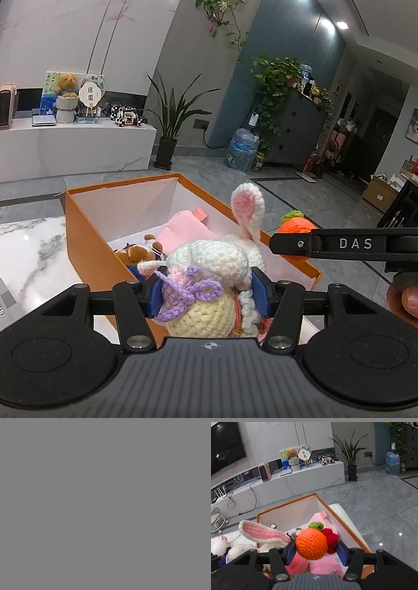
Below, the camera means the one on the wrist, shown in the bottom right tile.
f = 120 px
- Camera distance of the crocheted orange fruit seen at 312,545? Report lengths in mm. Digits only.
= 116
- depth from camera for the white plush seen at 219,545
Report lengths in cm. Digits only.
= 33.2
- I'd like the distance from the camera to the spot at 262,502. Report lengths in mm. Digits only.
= 1453
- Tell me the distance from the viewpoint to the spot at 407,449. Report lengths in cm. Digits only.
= 140.3
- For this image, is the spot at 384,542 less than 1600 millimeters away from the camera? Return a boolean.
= true
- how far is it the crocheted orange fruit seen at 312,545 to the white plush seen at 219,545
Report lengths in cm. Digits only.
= 44.2
